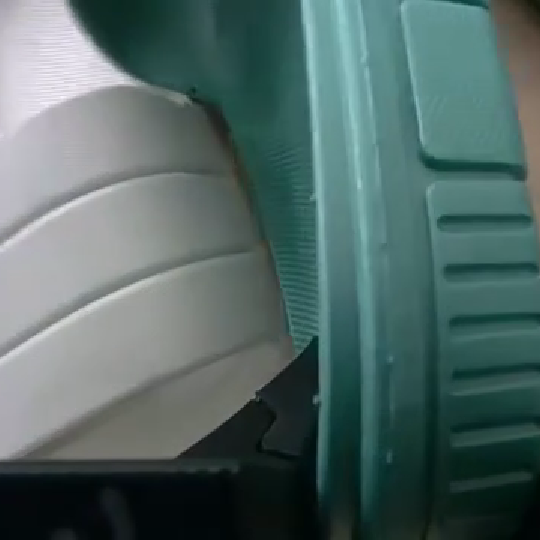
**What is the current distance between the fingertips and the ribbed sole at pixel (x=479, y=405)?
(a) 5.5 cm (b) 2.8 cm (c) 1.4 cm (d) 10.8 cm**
a

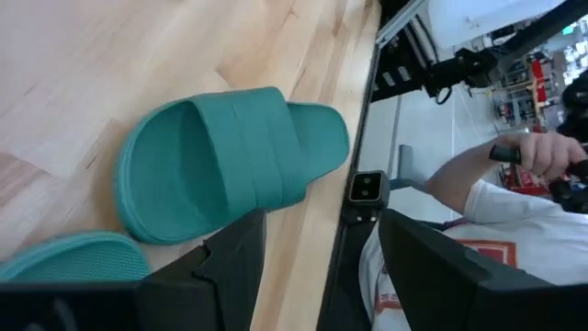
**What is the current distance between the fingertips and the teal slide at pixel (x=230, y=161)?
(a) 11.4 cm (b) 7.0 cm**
a

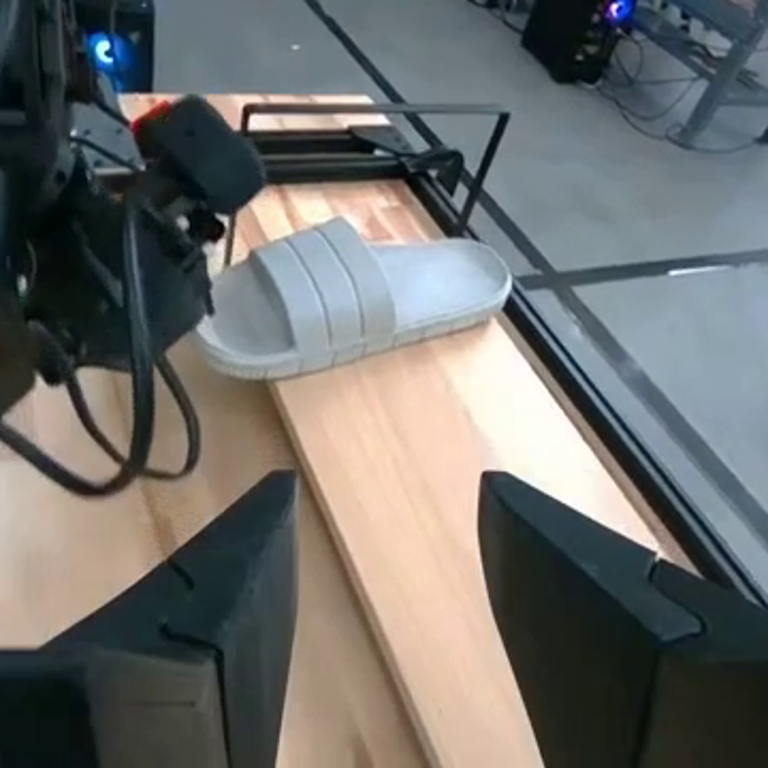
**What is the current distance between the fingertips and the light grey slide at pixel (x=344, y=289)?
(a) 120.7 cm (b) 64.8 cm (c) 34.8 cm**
c

